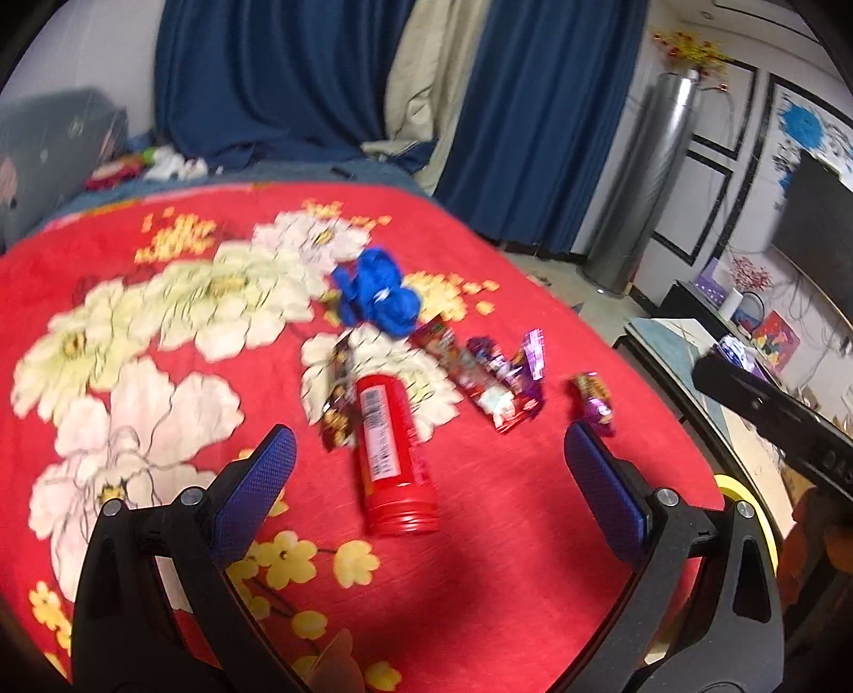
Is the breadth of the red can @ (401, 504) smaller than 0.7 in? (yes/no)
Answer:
No
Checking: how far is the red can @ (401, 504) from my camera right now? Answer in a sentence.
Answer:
In camera coordinates, the red can @ (401, 504) has a depth of 5 in.
